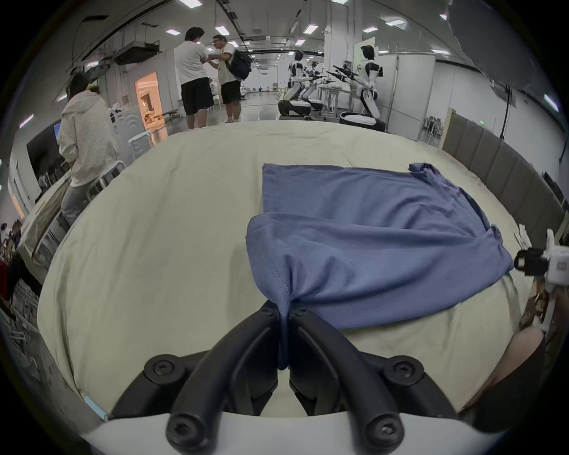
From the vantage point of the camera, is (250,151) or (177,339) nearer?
(177,339)

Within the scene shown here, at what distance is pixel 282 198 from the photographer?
281 mm

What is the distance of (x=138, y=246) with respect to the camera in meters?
0.203

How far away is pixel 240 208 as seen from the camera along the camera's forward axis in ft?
0.868

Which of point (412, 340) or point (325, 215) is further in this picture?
point (325, 215)

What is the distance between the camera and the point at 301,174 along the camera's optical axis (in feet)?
1.112

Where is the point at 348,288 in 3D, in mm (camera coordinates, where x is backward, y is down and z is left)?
(-137, 53, -57)

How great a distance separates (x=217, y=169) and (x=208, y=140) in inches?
12.71

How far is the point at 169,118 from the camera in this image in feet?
14.771

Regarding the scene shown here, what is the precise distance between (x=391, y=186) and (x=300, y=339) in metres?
0.363

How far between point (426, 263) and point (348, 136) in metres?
0.648

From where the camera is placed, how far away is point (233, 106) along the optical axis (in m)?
2.193

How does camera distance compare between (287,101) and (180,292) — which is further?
(287,101)

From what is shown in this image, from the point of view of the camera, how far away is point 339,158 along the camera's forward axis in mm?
427

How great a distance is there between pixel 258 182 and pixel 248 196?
0.167ft

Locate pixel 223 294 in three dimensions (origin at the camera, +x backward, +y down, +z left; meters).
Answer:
(-0.166, 0.071, 0.066)

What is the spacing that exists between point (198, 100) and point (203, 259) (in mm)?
2457

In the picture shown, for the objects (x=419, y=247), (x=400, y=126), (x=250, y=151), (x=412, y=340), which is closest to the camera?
(x=412, y=340)

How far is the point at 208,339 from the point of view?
13.0 centimetres

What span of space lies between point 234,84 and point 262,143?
8.230 ft

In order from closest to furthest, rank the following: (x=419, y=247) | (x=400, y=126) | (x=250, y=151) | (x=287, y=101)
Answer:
(x=419, y=247), (x=250, y=151), (x=400, y=126), (x=287, y=101)

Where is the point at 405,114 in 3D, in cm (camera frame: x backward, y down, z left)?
(-203.7, -205.2, -217.2)

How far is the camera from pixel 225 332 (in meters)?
0.138
